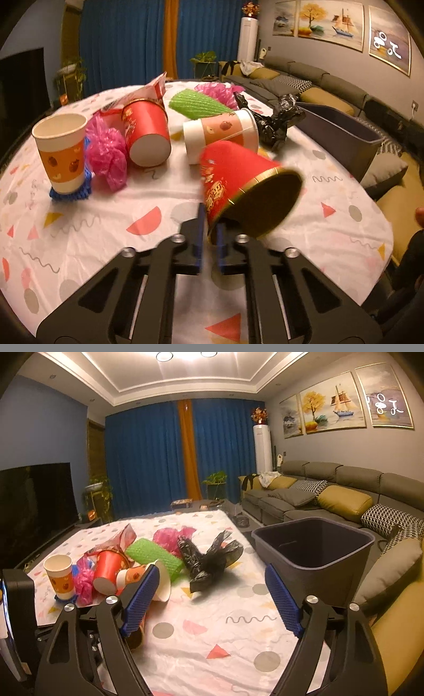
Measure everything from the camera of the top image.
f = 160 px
camera-to-pixel <240, 181> distance: 92 mm
the tabletop @ <106, 233> camera distance: 119 mm
pixel <168, 191> range from camera: 166 mm
camera-to-pixel <195, 109> distance: 231 mm
pixel <328, 67> camera depth: 1379 mm
pixel <298, 64> camera distance: 1721 mm
